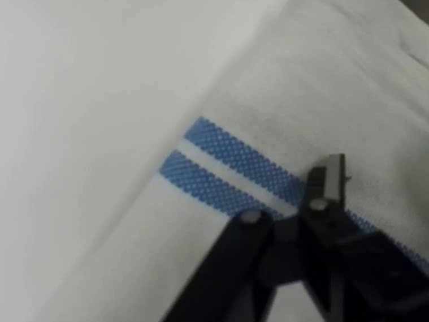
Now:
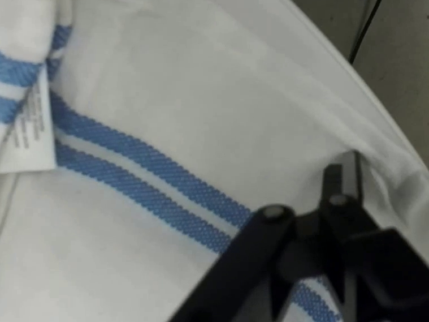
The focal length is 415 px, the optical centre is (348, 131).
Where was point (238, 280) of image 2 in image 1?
on the gripper
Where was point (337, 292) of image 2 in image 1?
on the gripper
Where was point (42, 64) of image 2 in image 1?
out of view
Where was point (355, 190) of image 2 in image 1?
on the gripper
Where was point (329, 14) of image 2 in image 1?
hidden
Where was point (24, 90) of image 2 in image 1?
out of view
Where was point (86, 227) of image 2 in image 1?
out of view
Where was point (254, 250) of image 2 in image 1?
on the gripper
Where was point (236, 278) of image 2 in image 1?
on the gripper
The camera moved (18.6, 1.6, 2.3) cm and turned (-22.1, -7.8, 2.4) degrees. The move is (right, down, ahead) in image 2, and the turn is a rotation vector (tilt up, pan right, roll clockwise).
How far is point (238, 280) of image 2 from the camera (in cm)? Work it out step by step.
In image 1: it moves with the camera, so can't triangulate
Depth by eye ≈ 9.3 cm
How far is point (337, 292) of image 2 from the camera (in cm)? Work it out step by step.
In image 1: it moves with the camera, so can't triangulate
Depth by eye ≈ 12.4 cm
